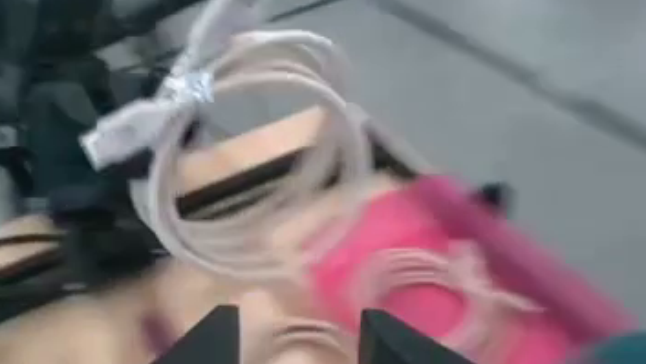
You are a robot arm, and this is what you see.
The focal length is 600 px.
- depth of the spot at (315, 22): 3.38 m
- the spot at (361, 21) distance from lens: 3.35 m
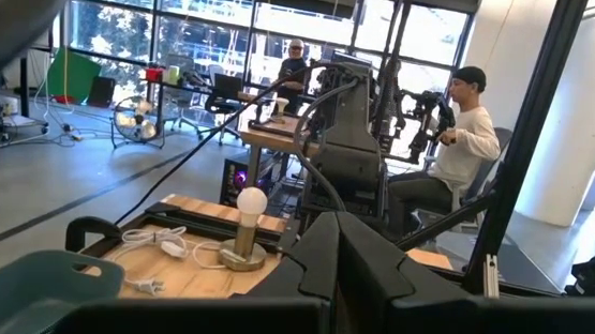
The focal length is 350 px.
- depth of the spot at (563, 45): 0.58 m
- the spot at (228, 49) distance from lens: 4.61 m
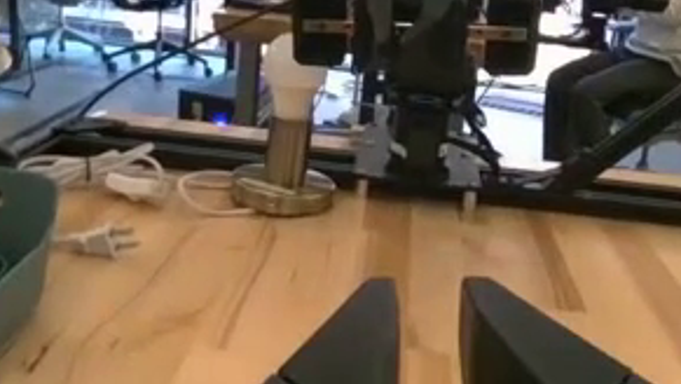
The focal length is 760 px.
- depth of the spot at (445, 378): 0.46 m
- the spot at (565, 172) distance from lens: 0.76 m
